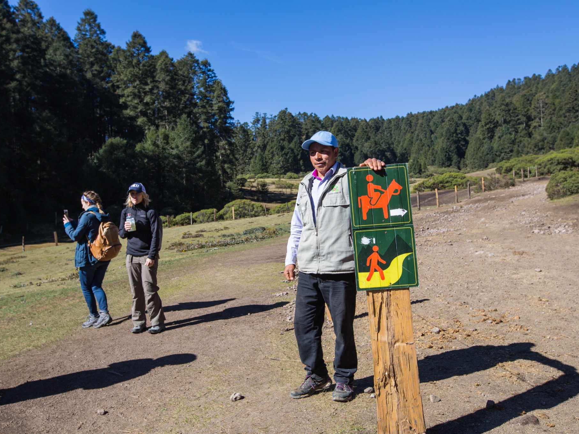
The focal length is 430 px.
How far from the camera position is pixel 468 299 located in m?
6.41

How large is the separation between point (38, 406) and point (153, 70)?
61.0 metres

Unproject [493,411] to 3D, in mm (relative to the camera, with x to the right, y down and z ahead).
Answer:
(1506, 1435, 3211)

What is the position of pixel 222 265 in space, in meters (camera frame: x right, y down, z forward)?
(-1.93, 1.39, 12.48)

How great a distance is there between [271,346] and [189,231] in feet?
76.9

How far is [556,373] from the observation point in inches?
151

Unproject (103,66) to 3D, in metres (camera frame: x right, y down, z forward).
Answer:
(-27.05, -21.87, 62.85)

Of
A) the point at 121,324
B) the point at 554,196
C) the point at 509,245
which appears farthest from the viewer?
the point at 554,196

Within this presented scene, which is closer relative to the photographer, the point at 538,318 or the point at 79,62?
the point at 538,318

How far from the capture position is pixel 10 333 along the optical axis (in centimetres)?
681

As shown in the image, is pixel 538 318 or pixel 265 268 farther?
pixel 265 268

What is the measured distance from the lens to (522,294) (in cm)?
645

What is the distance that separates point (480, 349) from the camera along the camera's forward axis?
4.50 meters

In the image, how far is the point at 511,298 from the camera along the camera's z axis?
6.30m

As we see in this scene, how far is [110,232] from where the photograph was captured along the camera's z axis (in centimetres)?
642

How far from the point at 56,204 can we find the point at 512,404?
47.7 m

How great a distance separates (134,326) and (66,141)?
46.4m

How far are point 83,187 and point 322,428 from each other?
46.1m

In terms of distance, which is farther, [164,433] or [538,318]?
[538,318]

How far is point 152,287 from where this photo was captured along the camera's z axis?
233 inches

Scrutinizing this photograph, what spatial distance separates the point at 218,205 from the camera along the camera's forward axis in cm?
5267

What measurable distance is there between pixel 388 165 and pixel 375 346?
1.17 metres

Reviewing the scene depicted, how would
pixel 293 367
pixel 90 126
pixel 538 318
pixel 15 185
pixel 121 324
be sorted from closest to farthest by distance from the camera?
pixel 293 367
pixel 538 318
pixel 121 324
pixel 15 185
pixel 90 126
